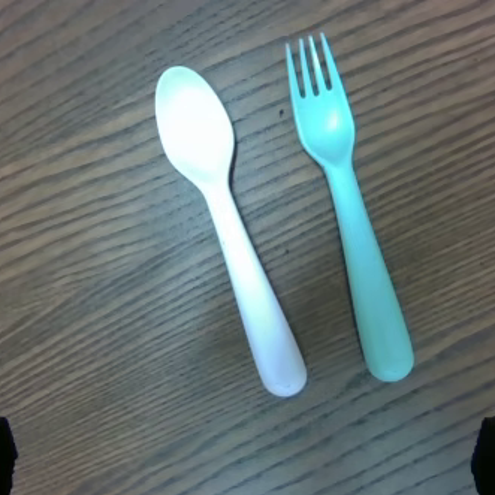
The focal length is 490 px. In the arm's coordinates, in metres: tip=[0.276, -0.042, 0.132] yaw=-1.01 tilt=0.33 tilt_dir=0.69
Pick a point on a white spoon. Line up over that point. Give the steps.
White spoon: at (196, 129)
Spot straight below the gripper: (250, 312)
Offset right in the image: about -0.024 m
Offset up in the image: about 0.084 m
Image right, in the arm's axes = (cos(yaw), sin(yaw)) = (cos(-1.01), sin(-1.01)) = (0.532, -0.847)
Image up, in the arm's axes = (-sin(yaw), cos(yaw)) = (0.847, 0.532)
Move = offset right * image right + offset up * image up = -0.024 * (0.532, -0.847) + 0.084 * (0.847, 0.532) = (0.058, 0.065) m
Target = tip + move = (0.276, -0.042) + (0.058, 0.065) = (0.334, 0.023) m
Length of the move = sqrt(0.058^2 + 0.065^2) = 0.087 m
Already lined up (within 0.02 m)? 0.087 >= 0.02, so no
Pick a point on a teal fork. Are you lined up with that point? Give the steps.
Teal fork: at (322, 106)
Spot straight below the gripper: (250, 312)
Offset right in the image: about 0.032 m
Offset up in the image: about 0.094 m
Image right, in the arm's axes = (cos(yaw), sin(yaw)) = (cos(-1.01), sin(-1.01)) = (0.532, -0.847)
Image up, in the arm's axes = (-sin(yaw), cos(yaw)) = (0.847, 0.532)
Move = offset right * image right + offset up * image up = 0.032 * (0.532, -0.847) + 0.094 * (0.847, 0.532) = (0.097, 0.023) m
Target = tip + move = (0.276, -0.042) + (0.097, 0.023) = (0.373, -0.019) m
Length of the move = sqrt(0.097^2 + 0.023^2) = 0.100 m
Lined up (within 0.02 m)? 0.100 >= 0.02, so no
